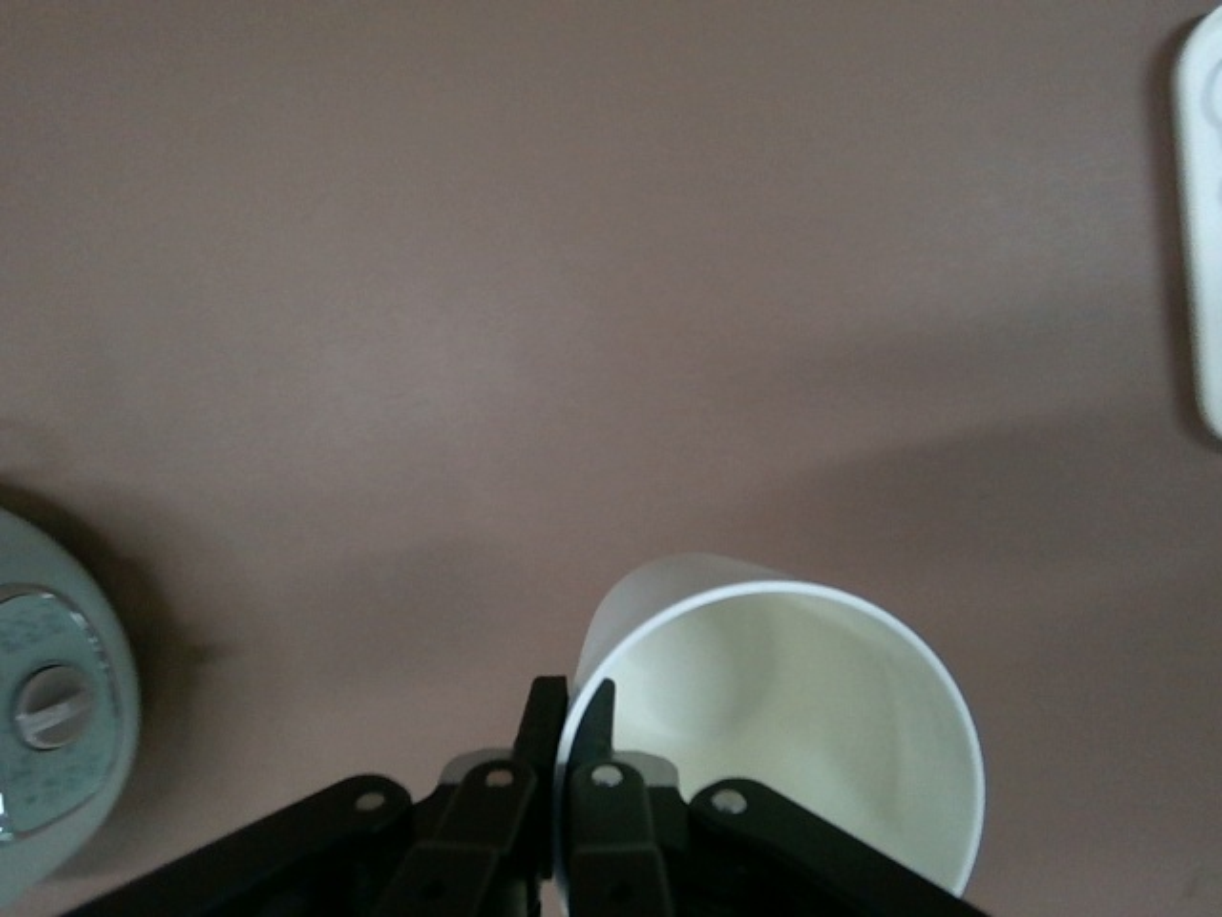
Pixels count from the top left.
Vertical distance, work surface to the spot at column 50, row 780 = 8.7 centimetres
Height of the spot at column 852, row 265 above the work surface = 0.0 centimetres
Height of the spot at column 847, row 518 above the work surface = 0.0 centimetres
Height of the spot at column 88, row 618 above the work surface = 4.2 centimetres
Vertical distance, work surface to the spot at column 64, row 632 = 6.0 centimetres
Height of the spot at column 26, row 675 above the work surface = 8.7 centimetres
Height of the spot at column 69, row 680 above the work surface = 7.0 centimetres
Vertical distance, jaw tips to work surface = 25.1 centimetres
